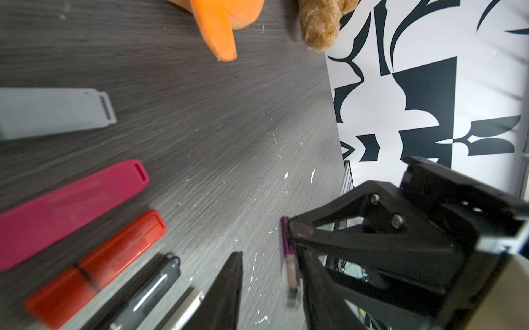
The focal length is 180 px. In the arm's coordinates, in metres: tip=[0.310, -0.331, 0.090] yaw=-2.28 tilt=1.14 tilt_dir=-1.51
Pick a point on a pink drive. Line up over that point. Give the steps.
Pink drive: pixel (71, 211)
Spot straight below the gripper: (269, 263)
Error right in the picture ≈ -0.063 m
Error up in the picture ≈ 0.025 m
Picture right, in the arm's axes = (cos(yaw), sin(yaw)) = (cos(-2.28), sin(-2.28)) = (-0.651, -0.759)
Picture up, in the arm's axes = (-sin(yaw), cos(yaw)) = (0.759, -0.651)
Move = error right × picture right + error up × picture up = -0.063 × (-0.651, -0.759) + 0.025 × (0.759, -0.651) = (0.060, 0.032) m
New position = tip + move = (0.310, -0.331) + (0.060, 0.032) = (0.370, -0.299) m
Length of the move = √(0.060² + 0.032²) = 0.068 m
Lined up already (within 0.02 m)? 0.068 ≥ 0.02, so no
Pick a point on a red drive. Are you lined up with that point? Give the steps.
Red drive: pixel (94, 265)
Spot straight below the gripper: (269, 263)
Error right in the picture ≈ -0.052 m
Error up in the picture ≈ 0.001 m
Picture right, in the arm's axes = (cos(yaw), sin(yaw)) = (cos(-2.28), sin(-2.28)) = (-0.651, -0.759)
Picture up, in the arm's axes = (-sin(yaw), cos(yaw)) = (0.759, -0.651)
Move = error right × picture right + error up × picture up = -0.052 × (-0.651, -0.759) + 0.001 × (0.759, -0.651) = (0.035, 0.039) m
New position = tip + move = (0.310, -0.331) + (0.035, 0.039) = (0.345, -0.292) m
Length of the move = √(0.035² + 0.039²) = 0.052 m
Lined up (within 0.02 m)? 0.052 ≥ 0.02, so no
